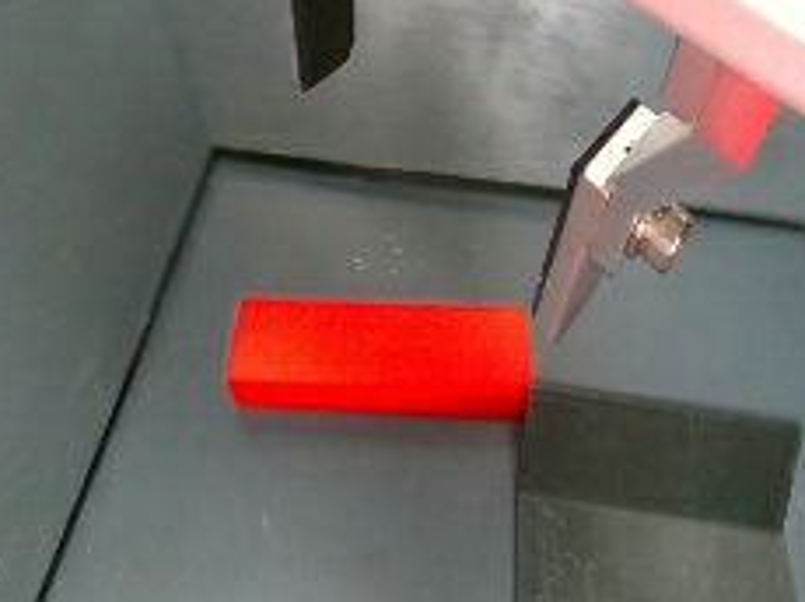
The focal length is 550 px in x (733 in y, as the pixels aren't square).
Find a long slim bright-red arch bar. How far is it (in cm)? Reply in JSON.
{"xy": [467, 362], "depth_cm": 27.1}
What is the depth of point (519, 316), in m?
0.282
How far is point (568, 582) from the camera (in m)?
0.238
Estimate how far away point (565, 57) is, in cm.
33.3
